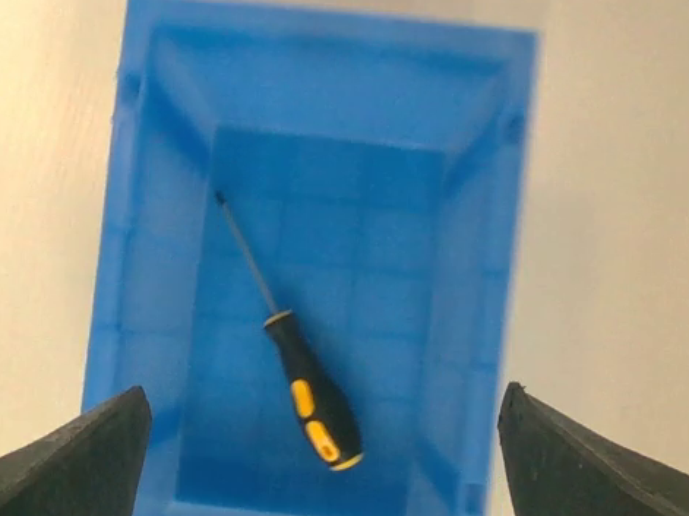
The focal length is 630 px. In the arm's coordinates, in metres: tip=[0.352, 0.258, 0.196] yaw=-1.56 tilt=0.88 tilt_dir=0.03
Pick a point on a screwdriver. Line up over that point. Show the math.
Screwdriver: at (322, 410)
Where the gripper would land: (333, 357)
Offset right in the image: about -0.005 m
Offset up in the image: about -0.025 m
Image right, in the arm's axes = (cos(yaw), sin(yaw)) = (cos(-1.56), sin(-1.56)) = (0.011, -1.000)
Image up, in the arm's axes = (-sin(yaw), cos(yaw)) = (1.000, 0.011)
Move = offset right * image right + offset up * image up = -0.005 * (0.011, -1.000) + (-0.025) * (1.000, 0.011) = (-0.025, 0.005) m
Target = tip + move = (0.352, 0.258) + (-0.025, 0.005) = (0.327, 0.263) m
Length of the move = sqrt((-0.025)^2 + 0.005^2) = 0.025 m
Already lined up (within 0.02 m)? 0.025 >= 0.02, so no
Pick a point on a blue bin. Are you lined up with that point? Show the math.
Blue bin: at (344, 117)
Where the gripper would land: (333, 357)
Offset right in the image: about 0.005 m
Offset up in the image: about 0.117 m
Image right, in the arm's axes = (cos(yaw), sin(yaw)) = (cos(-1.56), sin(-1.56)) = (0.011, -1.000)
Image up, in the arm's axes = (-sin(yaw), cos(yaw)) = (1.000, 0.011)
Move = offset right * image right + offset up * image up = 0.005 * (0.011, -1.000) + 0.117 * (1.000, 0.011) = (0.117, -0.004) m
Target = tip + move = (0.352, 0.258) + (0.117, -0.004) = (0.469, 0.254) m
Length of the move = sqrt(0.117^2 + (-0.004)^2) = 0.117 m
Lined up (within 0.02 m)? 0.117 >= 0.02, so no
